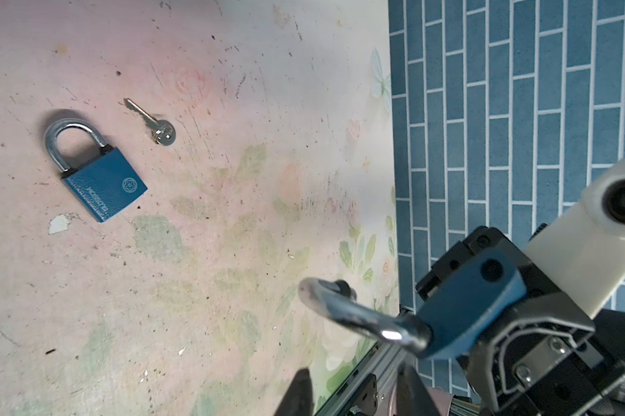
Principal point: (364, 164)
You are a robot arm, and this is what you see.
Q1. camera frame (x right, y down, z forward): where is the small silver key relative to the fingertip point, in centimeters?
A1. [-15.3, -10.0, 16.6]

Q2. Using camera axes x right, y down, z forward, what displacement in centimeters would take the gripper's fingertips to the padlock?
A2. [-16.7, -5.9, 12.4]

